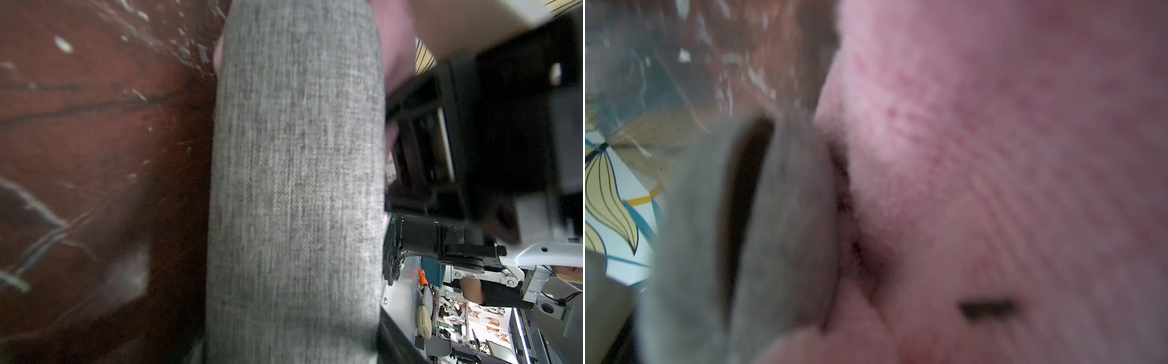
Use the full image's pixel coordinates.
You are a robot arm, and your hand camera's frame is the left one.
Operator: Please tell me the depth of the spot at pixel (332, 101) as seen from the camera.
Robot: 5.8 cm
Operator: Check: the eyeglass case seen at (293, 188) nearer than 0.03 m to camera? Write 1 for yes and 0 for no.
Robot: 0
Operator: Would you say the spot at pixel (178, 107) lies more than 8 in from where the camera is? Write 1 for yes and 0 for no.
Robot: 0
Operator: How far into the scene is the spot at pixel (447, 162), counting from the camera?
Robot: 8.8 cm
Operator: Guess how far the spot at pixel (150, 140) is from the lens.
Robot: 7.4 cm
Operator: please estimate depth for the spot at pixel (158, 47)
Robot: 7.6 cm
